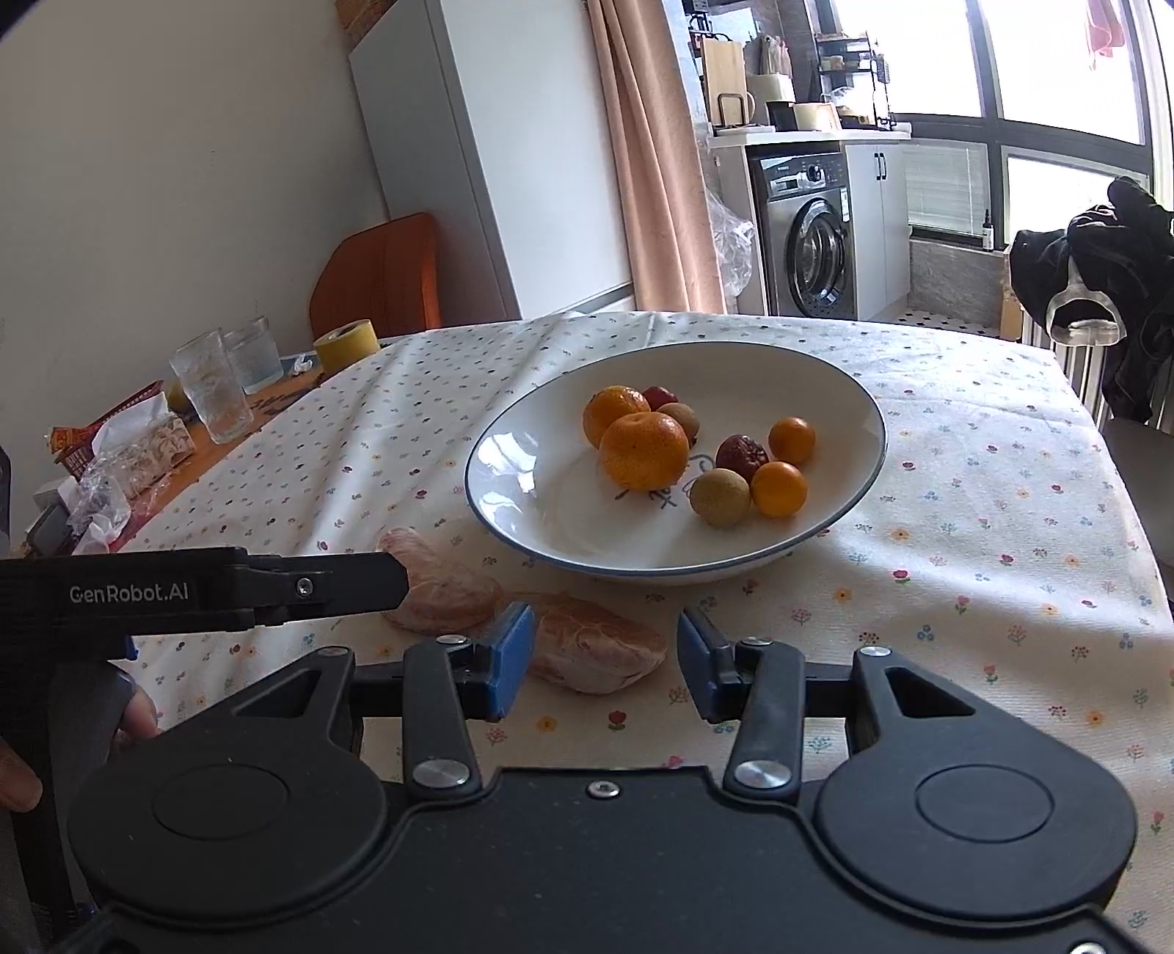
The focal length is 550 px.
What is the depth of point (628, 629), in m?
0.200
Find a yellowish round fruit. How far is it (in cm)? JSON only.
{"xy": [720, 498], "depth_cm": 23.8}
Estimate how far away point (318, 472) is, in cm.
39.4
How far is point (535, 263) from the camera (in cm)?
108.9
